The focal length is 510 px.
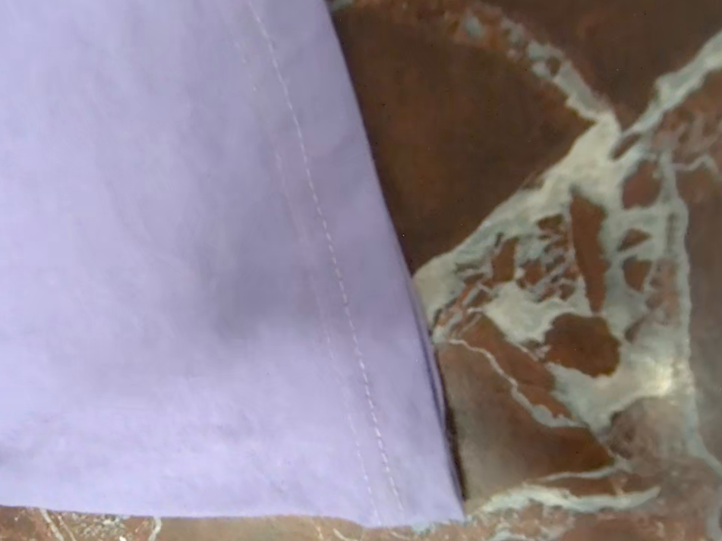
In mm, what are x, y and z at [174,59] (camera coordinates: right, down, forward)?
(-44, -46, 116)

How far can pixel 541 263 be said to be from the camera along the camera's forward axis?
0.371ft

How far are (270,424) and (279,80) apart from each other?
8.0 cm

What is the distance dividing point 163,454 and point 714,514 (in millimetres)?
132

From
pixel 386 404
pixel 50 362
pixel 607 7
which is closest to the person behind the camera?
pixel 607 7

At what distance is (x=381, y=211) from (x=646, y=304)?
54mm

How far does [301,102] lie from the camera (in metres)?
0.113

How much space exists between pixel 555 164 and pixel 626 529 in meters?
0.076

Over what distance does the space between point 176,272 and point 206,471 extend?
55 mm

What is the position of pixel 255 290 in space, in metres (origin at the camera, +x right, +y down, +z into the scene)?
(-0.027, 0.005, 0.126)

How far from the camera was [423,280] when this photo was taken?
0.119 metres

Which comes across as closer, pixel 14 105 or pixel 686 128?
pixel 686 128

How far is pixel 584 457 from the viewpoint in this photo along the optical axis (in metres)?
0.120

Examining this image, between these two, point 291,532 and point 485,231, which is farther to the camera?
point 291,532

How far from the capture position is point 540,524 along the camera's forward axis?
126 mm

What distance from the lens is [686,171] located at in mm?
105

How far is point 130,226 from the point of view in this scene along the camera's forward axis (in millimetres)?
128

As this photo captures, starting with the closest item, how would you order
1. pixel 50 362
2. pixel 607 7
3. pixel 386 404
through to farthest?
pixel 607 7 → pixel 386 404 → pixel 50 362

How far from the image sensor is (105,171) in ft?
0.412

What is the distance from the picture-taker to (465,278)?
11.7 centimetres

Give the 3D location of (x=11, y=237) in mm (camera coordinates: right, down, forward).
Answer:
(-102, -9, 136)

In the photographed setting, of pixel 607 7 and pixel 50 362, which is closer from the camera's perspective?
pixel 607 7

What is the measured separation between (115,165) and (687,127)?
12.2 centimetres
